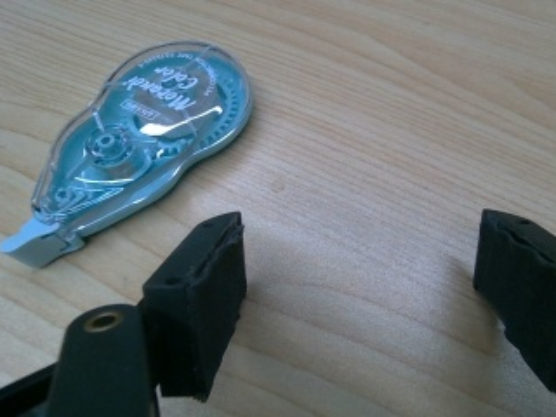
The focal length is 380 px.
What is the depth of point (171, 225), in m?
0.116
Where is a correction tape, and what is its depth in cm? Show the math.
Location: (165, 115)
Endpoints: (31, 217), (232, 59)
Apparent size = sqrt((232 - 31)**2 + (217 - 59)**2) = 256 px
True size ~ 8.1 cm
Distance from the camera = focal length * true size / apparent size = 380 * 8.1 / 256 = 12.0 cm
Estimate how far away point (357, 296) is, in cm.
10.5
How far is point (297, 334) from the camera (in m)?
0.100
